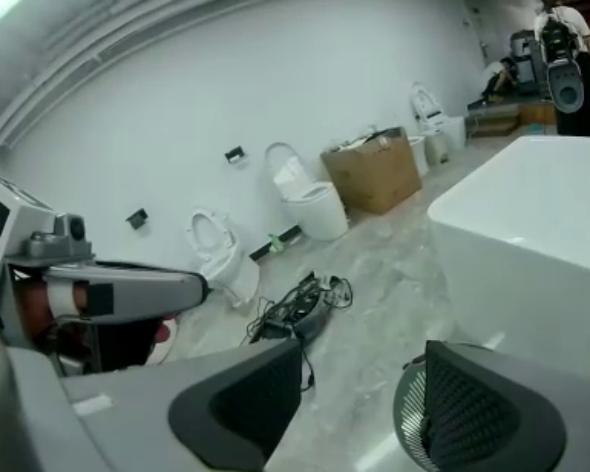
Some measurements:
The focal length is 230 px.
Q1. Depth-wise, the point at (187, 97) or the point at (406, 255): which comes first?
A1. I'd say the point at (406, 255).

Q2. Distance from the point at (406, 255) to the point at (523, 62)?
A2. approx 3.83 m

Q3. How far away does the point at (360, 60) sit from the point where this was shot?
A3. Around 2.22 m.

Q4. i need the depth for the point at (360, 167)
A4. Estimated at 1.85 m.

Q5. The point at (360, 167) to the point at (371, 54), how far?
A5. Roughly 1.66 m in a straight line.

